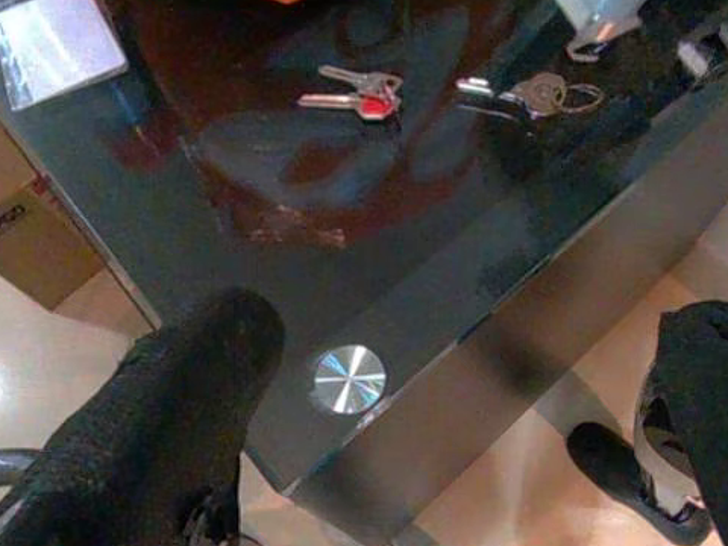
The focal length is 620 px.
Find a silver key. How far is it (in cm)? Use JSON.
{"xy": [370, 84], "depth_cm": 30.2}
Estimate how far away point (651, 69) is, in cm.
30.2
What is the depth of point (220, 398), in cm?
8.1
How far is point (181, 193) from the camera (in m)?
0.28
